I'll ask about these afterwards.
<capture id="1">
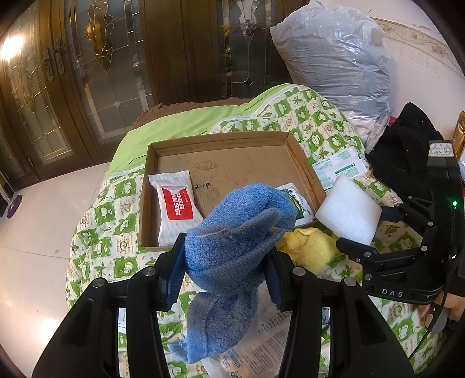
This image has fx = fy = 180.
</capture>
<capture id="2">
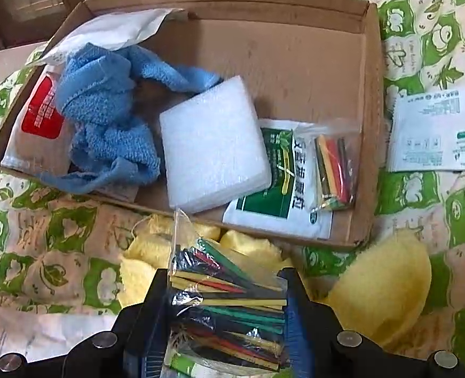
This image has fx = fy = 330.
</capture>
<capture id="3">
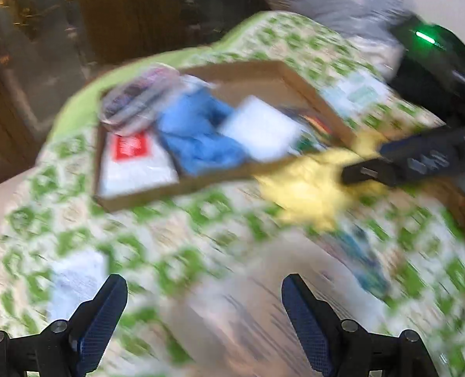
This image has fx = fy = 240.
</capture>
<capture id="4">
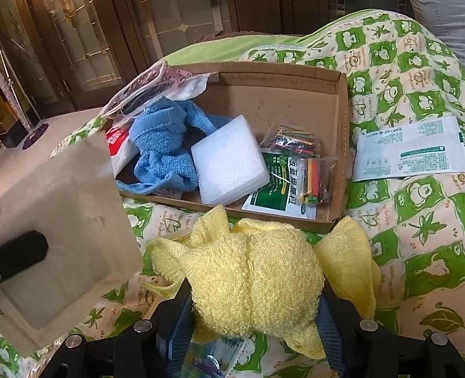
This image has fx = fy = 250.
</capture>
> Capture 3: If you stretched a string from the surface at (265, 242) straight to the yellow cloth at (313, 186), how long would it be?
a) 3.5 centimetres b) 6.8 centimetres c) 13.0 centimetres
b
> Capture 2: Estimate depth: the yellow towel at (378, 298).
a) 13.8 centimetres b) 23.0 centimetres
a
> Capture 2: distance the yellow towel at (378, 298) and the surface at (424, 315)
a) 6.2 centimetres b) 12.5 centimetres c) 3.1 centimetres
c
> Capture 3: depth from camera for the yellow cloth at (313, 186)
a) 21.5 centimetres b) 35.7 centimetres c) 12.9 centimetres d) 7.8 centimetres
a
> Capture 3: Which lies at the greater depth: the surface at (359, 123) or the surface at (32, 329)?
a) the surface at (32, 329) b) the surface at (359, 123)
b
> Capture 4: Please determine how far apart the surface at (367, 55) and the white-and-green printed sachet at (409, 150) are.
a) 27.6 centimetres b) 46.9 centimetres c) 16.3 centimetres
c
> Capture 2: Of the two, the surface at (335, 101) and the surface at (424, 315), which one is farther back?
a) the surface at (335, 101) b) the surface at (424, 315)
a
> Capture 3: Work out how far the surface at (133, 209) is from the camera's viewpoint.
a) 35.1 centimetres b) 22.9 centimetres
b
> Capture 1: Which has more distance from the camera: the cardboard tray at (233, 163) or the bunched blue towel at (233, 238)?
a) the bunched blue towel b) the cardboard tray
b
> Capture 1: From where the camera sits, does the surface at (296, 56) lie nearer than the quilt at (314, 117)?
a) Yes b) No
b
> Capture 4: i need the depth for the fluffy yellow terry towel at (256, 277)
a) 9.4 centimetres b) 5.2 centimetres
a
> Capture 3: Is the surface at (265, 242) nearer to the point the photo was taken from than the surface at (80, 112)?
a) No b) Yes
b
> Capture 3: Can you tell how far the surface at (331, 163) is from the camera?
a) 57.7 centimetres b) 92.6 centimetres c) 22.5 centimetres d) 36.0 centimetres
c
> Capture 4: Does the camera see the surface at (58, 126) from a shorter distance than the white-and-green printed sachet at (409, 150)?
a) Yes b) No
b
